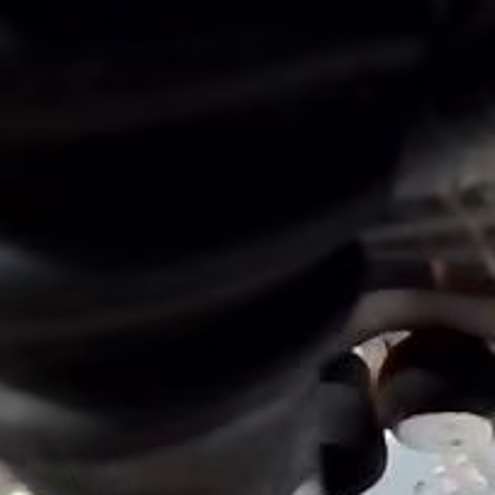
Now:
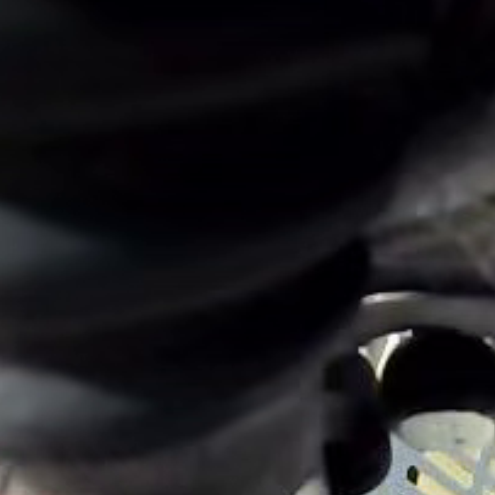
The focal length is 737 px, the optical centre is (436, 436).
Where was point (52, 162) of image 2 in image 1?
on the gripper
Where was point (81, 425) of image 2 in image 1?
on the gripper
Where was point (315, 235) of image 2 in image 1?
on the gripper
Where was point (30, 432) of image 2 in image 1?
on the gripper
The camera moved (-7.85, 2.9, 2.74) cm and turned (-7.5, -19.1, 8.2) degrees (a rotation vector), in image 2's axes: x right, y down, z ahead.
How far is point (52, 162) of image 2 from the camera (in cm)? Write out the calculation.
In image 1: it moves with the camera, so can't triangulate
Estimated depth ~ 4.8 cm
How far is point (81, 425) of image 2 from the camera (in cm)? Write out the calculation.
In image 1: it moves with the camera, so can't triangulate
Estimated depth ~ 6.1 cm
